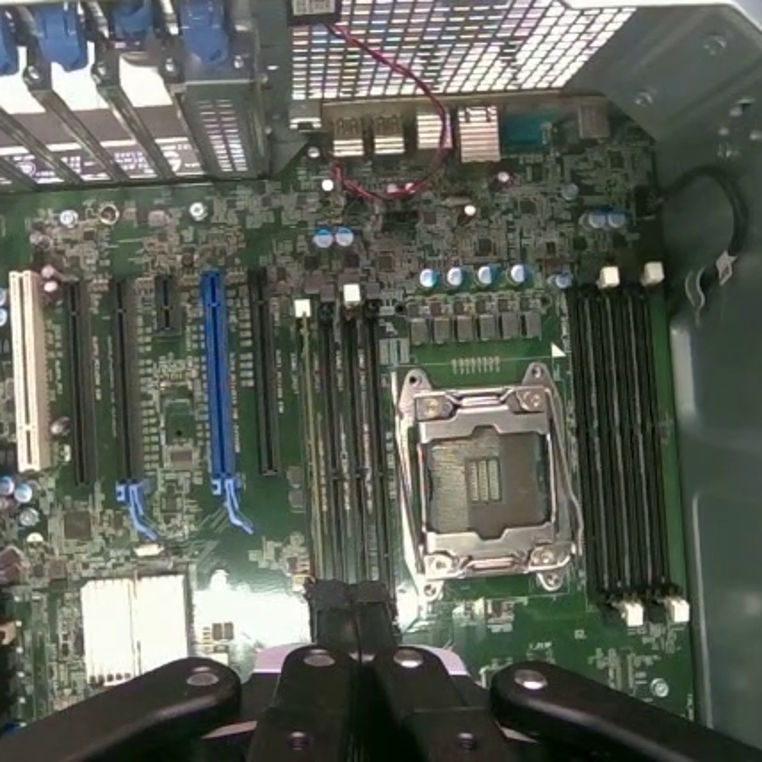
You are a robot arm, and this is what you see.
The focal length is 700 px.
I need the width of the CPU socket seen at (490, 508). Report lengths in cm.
Roughly 7.5 cm.
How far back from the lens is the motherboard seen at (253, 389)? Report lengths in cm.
Roughly 31.3 cm.
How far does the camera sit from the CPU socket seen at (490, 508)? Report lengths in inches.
About 12.4 in.
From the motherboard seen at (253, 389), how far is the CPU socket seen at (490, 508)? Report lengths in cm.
Roughly 11.9 cm in a straight line.
